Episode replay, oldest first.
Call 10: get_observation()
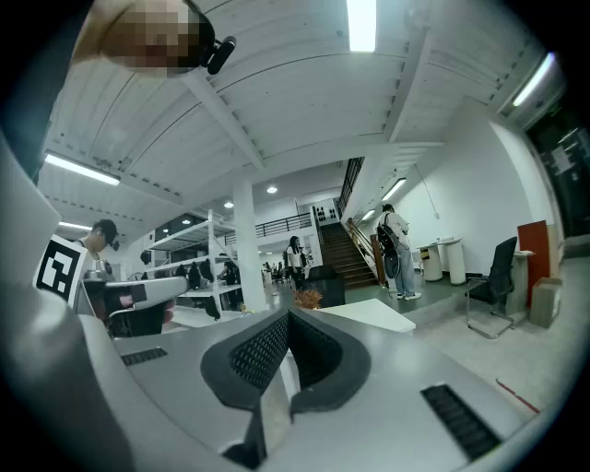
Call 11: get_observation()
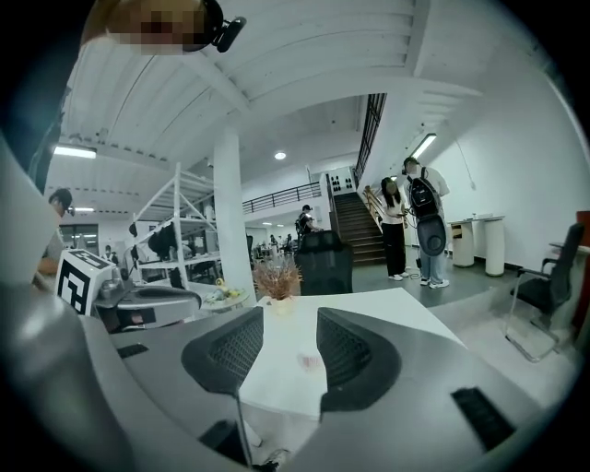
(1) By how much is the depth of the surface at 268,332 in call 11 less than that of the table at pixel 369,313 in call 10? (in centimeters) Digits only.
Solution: 39
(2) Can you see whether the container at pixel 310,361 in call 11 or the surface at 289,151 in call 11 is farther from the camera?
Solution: surface at 289,151 in call 11
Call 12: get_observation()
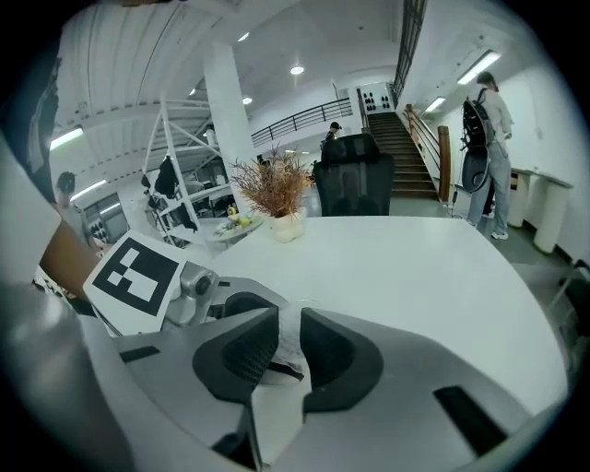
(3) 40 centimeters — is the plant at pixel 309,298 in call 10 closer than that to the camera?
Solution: No
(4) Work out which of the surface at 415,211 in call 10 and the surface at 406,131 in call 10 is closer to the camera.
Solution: surface at 406,131 in call 10
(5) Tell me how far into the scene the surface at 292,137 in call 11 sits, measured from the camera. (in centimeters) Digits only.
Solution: 509
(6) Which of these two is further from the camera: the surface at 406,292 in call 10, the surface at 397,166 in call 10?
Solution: surface at 397,166 in call 10
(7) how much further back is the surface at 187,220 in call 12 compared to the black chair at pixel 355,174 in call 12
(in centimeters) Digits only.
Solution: 24
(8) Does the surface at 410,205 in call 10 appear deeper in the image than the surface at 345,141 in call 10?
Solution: Yes
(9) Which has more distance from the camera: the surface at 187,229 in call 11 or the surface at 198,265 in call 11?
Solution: surface at 198,265 in call 11
